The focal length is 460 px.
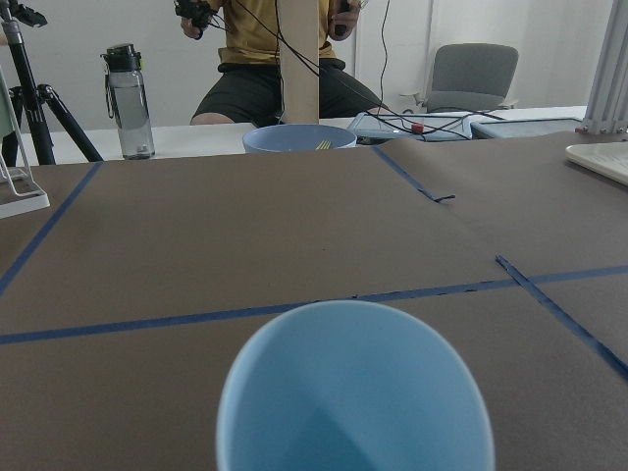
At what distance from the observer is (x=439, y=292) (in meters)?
0.34

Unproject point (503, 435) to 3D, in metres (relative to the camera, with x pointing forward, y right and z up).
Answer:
(0.229, 0.095, -0.099)

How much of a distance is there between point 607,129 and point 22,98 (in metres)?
0.94

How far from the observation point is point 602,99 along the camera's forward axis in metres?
0.72

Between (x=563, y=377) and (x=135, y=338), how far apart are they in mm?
265

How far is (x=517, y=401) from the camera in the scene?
249mm

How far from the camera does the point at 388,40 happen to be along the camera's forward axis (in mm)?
2481

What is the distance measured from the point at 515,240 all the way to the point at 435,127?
2.473 feet

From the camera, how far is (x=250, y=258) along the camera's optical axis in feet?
1.29

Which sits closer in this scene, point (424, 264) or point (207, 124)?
point (424, 264)

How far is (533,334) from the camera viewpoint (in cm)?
30.0

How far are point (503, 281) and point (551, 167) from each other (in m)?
0.33

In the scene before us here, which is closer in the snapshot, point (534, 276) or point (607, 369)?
point (607, 369)

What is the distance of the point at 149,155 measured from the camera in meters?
1.00

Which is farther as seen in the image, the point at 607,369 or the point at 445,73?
the point at 445,73

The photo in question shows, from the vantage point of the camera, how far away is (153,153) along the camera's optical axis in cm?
102.3

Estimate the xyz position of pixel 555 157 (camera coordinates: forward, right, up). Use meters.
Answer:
(0.649, 0.343, 0.115)
